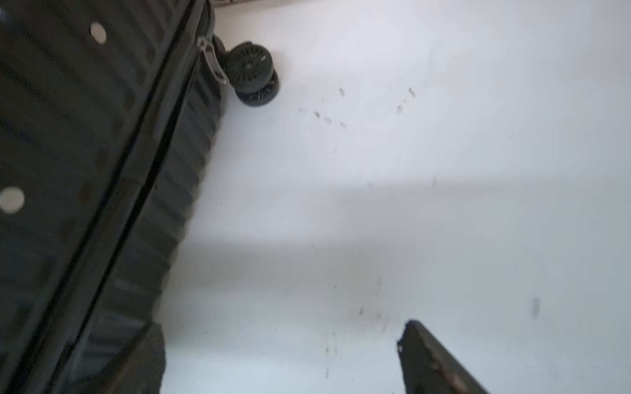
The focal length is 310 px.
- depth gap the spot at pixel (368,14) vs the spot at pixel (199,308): 13 cm
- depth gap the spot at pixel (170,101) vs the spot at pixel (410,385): 12 cm
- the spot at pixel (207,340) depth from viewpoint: 25 cm
